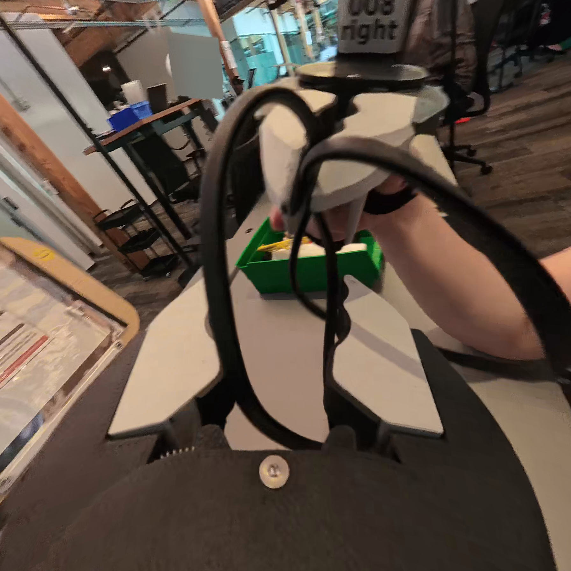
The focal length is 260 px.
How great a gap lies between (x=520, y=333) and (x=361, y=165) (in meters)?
0.337

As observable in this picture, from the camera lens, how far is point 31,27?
152.09 inches

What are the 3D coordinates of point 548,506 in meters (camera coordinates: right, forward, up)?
(0.236, 0.228, -0.199)

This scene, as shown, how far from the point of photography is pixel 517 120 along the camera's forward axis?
2402 mm

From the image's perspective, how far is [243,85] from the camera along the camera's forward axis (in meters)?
4.825

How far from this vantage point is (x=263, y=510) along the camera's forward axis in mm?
43

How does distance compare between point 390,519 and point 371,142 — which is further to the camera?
point 371,142

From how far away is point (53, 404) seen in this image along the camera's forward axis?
13.37 inches

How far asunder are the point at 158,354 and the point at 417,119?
0.423ft

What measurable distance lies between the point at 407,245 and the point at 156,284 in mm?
2711

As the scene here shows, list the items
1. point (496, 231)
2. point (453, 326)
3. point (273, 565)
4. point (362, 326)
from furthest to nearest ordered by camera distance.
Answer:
point (453, 326) > point (362, 326) > point (496, 231) > point (273, 565)

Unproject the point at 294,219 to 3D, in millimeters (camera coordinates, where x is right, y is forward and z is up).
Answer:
(3, 93, 24)

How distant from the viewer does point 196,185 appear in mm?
2751

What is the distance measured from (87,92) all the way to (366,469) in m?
6.686

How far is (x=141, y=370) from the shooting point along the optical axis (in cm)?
7.2

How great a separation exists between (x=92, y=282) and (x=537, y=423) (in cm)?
63.9

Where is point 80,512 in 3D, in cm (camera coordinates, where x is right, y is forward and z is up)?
(-3.7, 4.5, -4.1)

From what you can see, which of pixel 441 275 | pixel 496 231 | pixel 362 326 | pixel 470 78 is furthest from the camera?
pixel 470 78

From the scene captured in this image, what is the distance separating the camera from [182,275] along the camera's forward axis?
233.5 cm

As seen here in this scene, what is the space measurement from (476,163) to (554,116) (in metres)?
1.025

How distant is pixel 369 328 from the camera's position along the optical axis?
9.1 centimetres

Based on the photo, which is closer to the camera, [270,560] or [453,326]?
[270,560]

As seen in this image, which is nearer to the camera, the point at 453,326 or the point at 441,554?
the point at 441,554
